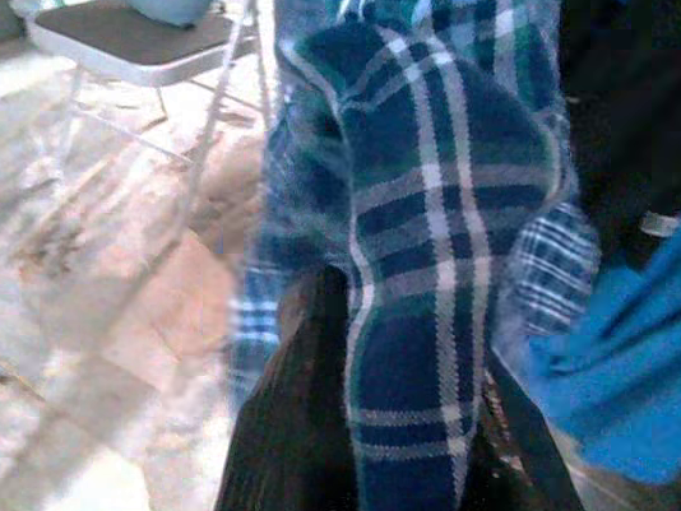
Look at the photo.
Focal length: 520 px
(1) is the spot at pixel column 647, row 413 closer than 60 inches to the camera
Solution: yes
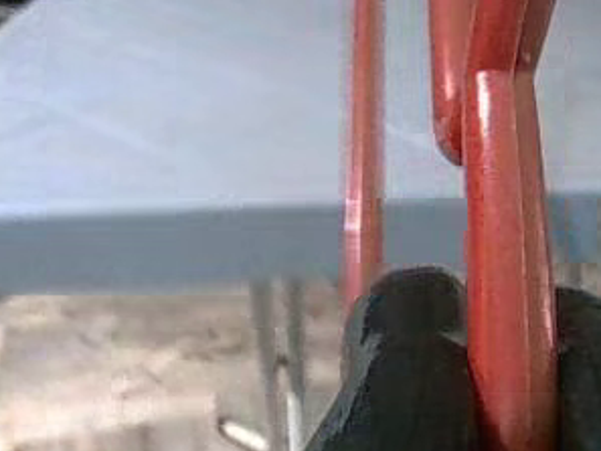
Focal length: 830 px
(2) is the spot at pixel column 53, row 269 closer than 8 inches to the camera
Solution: no
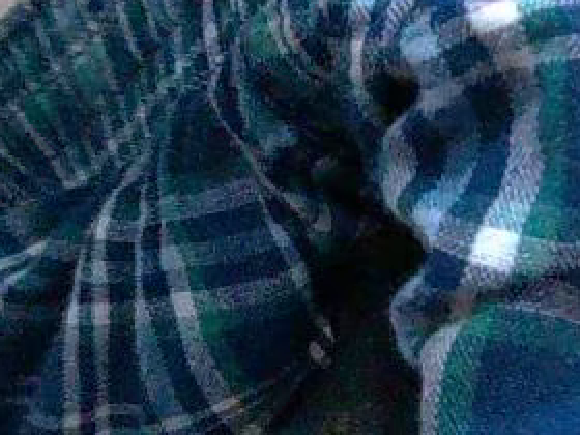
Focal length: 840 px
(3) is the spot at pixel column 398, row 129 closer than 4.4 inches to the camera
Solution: yes
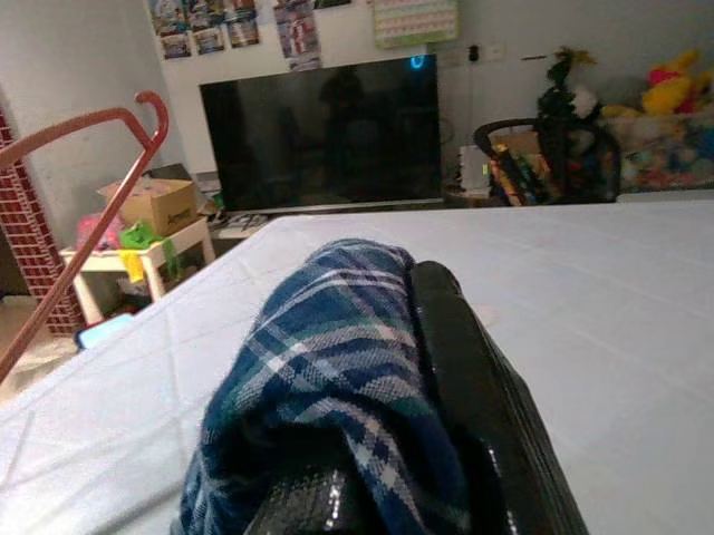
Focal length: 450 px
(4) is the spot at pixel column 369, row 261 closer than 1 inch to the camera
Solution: no
